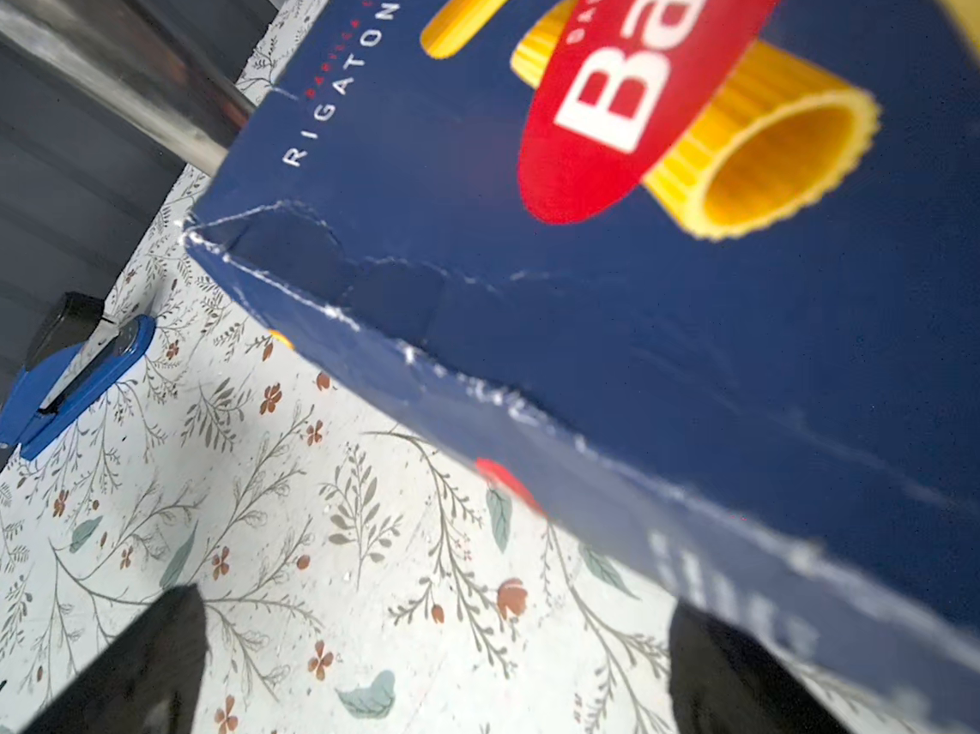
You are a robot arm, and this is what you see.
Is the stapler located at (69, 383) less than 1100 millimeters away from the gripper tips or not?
Yes.
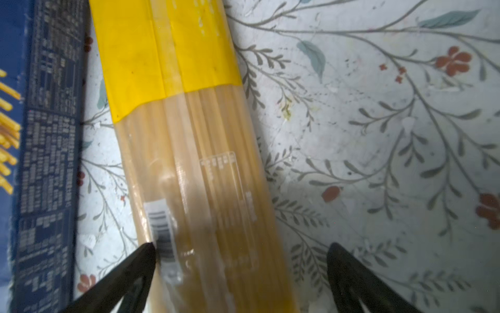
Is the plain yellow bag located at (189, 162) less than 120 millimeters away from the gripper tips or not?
Yes.
